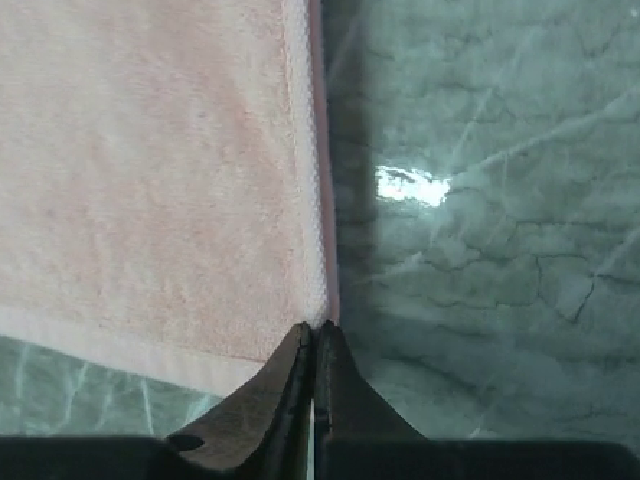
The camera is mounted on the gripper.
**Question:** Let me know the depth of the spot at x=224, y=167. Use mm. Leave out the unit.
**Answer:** 155

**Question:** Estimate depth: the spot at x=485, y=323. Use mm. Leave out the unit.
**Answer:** 136

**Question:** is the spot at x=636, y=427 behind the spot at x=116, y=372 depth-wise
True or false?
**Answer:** false

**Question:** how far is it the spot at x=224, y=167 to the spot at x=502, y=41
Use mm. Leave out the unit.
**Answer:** 77

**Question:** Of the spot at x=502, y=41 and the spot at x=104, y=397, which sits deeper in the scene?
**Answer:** spot at x=104, y=397

